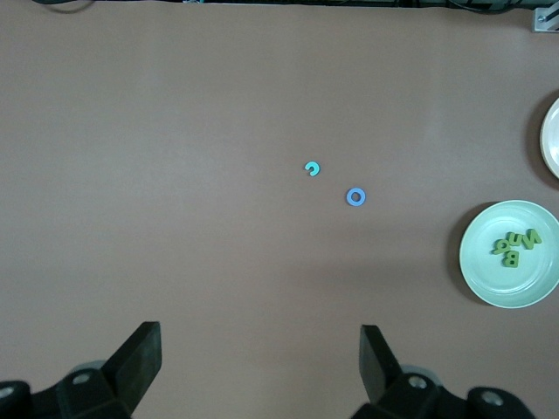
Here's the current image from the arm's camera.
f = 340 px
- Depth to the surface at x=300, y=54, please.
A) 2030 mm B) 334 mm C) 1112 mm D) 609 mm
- D) 609 mm
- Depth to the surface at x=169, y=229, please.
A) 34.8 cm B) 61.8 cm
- B) 61.8 cm
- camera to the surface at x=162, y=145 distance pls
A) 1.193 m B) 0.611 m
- B) 0.611 m
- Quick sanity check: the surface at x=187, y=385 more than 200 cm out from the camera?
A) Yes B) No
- B) No
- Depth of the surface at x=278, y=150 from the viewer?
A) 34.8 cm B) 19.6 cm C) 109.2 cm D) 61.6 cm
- D) 61.6 cm
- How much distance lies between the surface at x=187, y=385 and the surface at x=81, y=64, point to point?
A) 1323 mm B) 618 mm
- B) 618 mm
